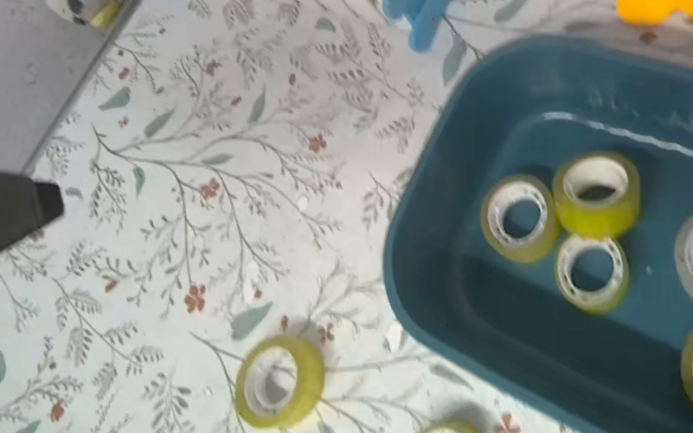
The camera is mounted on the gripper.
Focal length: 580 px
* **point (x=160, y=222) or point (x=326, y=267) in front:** Point (x=326, y=267)
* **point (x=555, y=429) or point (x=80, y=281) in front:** Point (x=555, y=429)
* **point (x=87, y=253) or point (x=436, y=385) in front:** Point (x=436, y=385)
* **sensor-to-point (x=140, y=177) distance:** 531 mm
